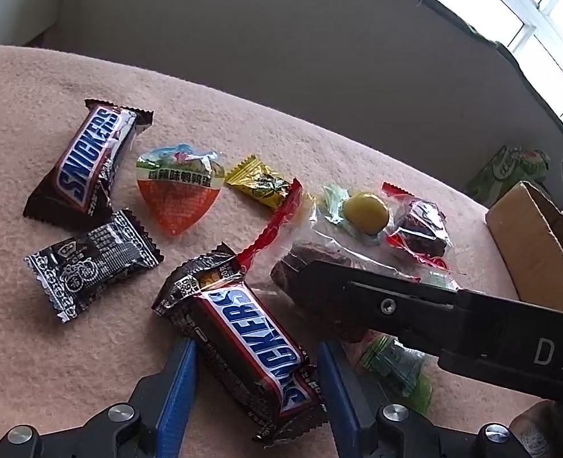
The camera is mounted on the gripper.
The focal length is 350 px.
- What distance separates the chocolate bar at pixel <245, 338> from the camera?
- approximately 4 in
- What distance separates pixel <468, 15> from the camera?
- approximately 48 in
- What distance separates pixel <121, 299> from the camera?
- approximately 5 in
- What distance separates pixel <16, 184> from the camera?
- approximately 5 in
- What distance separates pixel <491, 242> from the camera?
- approximately 12 in
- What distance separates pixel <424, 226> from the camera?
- approximately 8 in
